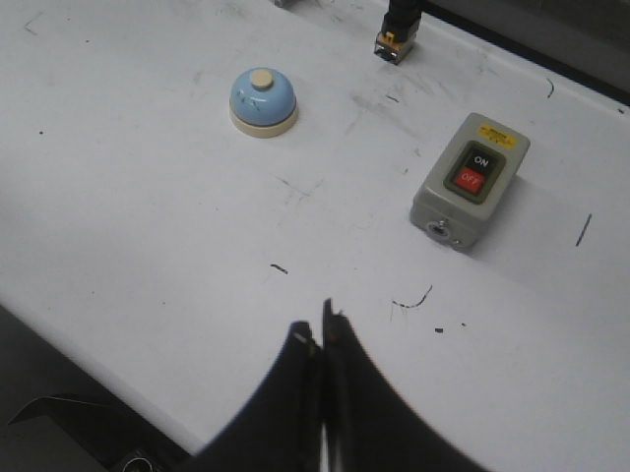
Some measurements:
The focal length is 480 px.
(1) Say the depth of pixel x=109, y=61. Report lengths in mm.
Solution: Estimated at 476 millimeters.
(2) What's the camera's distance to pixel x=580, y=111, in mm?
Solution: Close to 481 millimeters.
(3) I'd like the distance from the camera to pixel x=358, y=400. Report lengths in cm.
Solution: Around 7.8 centimeters.
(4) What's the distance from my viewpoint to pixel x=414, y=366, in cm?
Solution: It's about 35.2 centimeters away.
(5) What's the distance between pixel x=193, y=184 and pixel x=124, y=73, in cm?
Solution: They're about 14.8 centimeters apart.
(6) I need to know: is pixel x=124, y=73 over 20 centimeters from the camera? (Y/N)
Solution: Y
